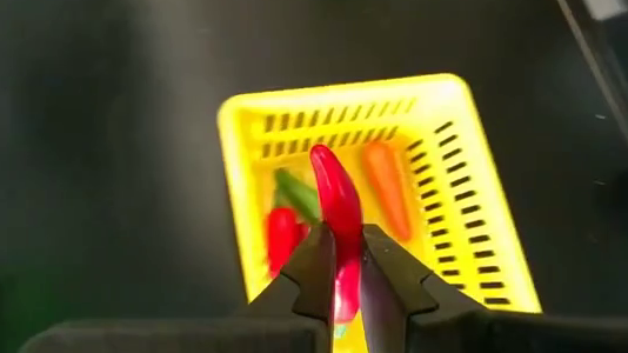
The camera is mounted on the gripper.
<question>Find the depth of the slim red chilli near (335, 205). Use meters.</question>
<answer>Around 0.104 m</answer>
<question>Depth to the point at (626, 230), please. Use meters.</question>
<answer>Around 0.240 m</answer>
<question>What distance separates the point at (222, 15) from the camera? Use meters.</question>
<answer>Around 0.221 m</answer>
